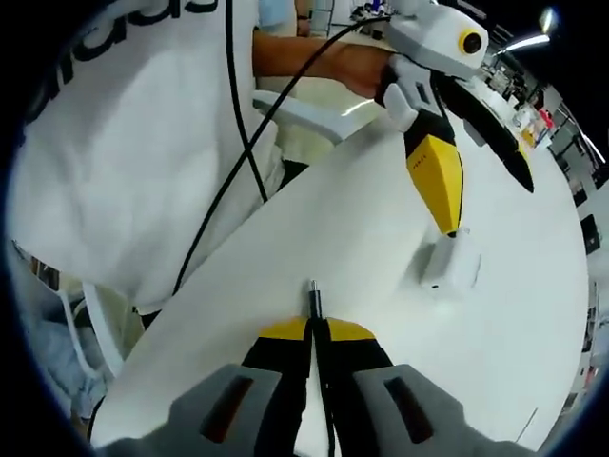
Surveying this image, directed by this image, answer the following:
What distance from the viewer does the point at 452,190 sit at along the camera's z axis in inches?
3.25

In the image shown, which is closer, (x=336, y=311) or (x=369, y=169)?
(x=336, y=311)

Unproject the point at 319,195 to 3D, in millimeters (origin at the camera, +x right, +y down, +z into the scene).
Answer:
(3, -32, 172)

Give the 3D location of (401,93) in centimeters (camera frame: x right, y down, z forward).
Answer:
(5.2, -8.4, 9.3)

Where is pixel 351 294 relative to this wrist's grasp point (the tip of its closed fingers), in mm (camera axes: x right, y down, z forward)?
(15, -10, 14)

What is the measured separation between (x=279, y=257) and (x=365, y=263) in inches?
2.61

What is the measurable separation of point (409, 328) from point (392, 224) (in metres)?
0.091

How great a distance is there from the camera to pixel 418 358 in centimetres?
12.4

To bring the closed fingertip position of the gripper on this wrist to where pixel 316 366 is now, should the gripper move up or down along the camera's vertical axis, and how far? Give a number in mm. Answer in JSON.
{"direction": "down", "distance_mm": 38}

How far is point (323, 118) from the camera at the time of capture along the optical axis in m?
0.340

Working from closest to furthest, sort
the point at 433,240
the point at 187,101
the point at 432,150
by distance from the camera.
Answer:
the point at 432,150, the point at 187,101, the point at 433,240

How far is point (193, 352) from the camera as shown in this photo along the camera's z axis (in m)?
0.110

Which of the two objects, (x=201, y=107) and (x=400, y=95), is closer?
(x=400, y=95)

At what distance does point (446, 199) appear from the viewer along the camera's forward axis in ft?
0.273

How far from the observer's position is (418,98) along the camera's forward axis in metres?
0.090

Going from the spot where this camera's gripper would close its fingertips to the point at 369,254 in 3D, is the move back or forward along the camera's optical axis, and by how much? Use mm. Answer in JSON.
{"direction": "forward", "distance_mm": 27}

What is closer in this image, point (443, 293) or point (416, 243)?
point (443, 293)

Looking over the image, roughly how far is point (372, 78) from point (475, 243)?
6.97 inches

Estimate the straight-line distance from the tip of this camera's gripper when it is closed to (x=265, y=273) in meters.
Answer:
0.056

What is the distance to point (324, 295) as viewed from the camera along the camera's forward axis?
5.48 inches

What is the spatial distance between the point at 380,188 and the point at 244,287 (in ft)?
0.483

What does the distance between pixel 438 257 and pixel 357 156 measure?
12.6cm

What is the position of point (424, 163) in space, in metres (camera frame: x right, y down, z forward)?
(0.056, -0.036, 0.088)

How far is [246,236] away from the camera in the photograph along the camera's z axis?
151 millimetres

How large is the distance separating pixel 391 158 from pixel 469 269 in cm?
14.2

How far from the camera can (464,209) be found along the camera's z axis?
0.614ft

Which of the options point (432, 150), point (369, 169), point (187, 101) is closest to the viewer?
point (432, 150)
